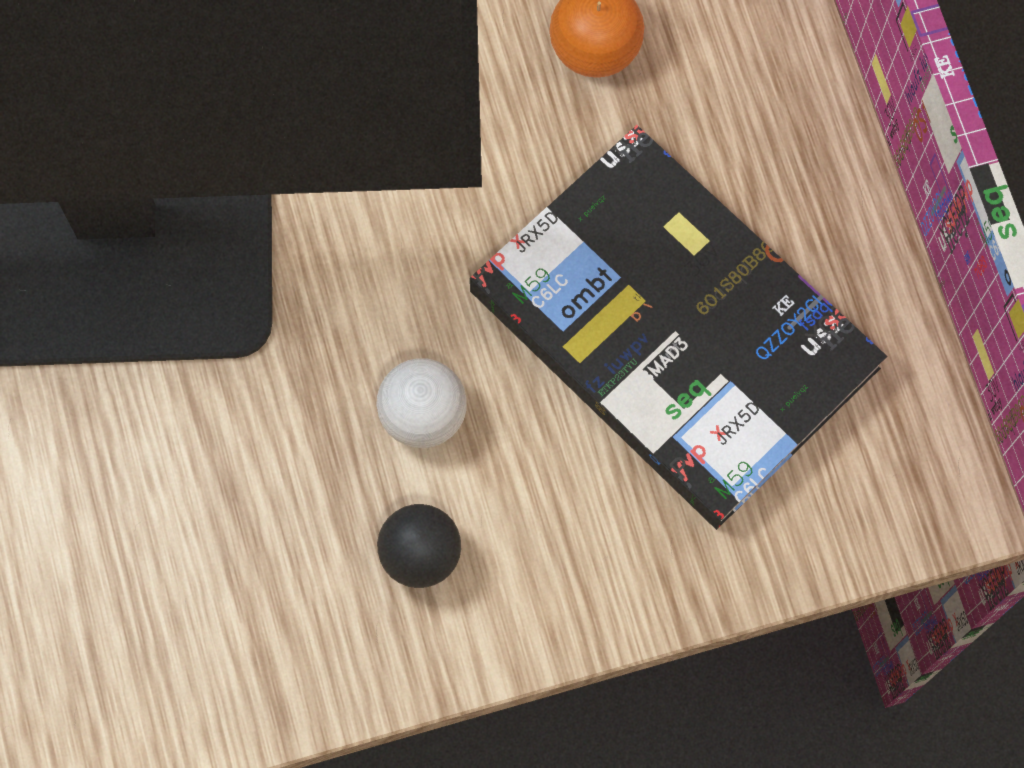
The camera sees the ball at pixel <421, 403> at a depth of 1.46 metres.
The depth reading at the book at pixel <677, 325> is 1.51 metres.
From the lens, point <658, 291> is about 1.52 metres away.
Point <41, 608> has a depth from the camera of 1.48 metres.
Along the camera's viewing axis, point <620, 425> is 1.49 metres out.
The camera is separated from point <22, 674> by 1.47 metres.
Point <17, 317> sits 1.53 metres from the camera.
